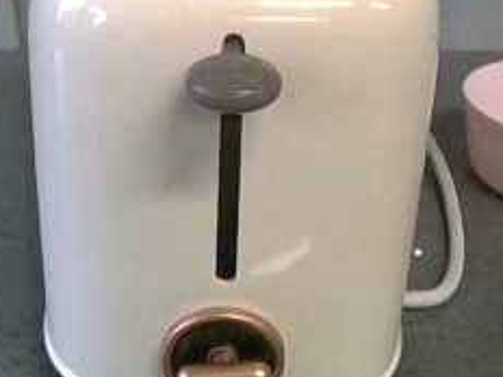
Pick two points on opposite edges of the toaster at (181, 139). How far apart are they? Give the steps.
True size ≈ 11.5 cm
Edge pixels: (35, 139), (426, 139)
Size in pixels = 426 - 35 = 391 px
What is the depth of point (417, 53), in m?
0.24
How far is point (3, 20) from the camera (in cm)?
63.3
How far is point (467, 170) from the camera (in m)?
0.47
